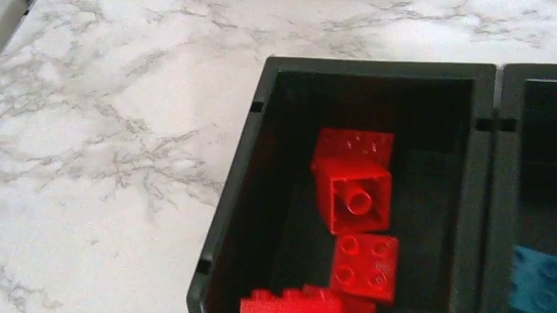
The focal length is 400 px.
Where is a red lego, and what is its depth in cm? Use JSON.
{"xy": [366, 258], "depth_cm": 20.6}
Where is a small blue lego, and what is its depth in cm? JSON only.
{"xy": [536, 270], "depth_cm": 19.8}
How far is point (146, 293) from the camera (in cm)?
28.2
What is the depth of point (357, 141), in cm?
25.6
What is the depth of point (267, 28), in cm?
35.1
